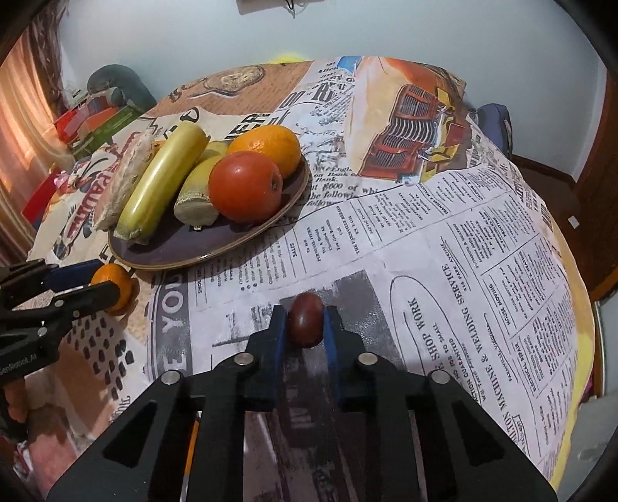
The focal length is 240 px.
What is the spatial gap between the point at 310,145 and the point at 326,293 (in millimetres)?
172

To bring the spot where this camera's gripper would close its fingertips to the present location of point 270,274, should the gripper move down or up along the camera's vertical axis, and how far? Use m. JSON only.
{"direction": "up", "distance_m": 0.025}

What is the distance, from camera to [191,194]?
0.151 m

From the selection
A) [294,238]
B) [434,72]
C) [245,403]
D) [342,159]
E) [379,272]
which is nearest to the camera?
[245,403]

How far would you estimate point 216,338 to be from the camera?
0.127 meters

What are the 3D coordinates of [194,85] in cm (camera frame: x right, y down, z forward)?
(-23.4, -37.0, 38.3)

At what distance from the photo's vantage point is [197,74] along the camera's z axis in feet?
3.181

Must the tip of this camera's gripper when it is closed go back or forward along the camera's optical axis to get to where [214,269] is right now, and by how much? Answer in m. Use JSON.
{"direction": "forward", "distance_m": 0.021}

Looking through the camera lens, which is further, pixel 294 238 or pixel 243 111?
pixel 243 111

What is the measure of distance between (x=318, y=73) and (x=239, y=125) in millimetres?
207

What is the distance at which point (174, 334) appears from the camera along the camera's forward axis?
0.418ft

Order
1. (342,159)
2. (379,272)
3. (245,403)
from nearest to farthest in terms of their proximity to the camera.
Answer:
(245,403) < (379,272) < (342,159)

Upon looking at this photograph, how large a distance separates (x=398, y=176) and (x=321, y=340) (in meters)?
0.145

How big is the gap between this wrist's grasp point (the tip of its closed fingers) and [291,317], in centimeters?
1.2

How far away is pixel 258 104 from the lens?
1.101 feet

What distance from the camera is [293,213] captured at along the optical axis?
0.173 metres

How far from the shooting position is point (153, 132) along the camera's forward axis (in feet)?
1.132

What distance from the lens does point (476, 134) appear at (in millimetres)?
214

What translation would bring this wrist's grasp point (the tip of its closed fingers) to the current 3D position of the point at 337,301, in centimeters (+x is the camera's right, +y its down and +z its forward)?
(1.8, -1.1, 0.1)

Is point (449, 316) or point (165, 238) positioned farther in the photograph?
point (165, 238)

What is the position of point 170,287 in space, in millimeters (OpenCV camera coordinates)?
(-91, 22, 146)

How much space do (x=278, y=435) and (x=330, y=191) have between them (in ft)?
0.544

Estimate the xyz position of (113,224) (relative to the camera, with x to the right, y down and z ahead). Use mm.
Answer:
(-172, -29, 166)

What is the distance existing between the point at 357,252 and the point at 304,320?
0.183 ft

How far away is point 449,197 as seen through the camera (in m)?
0.157

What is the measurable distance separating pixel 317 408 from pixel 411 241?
112 millimetres

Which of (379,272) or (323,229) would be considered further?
(323,229)
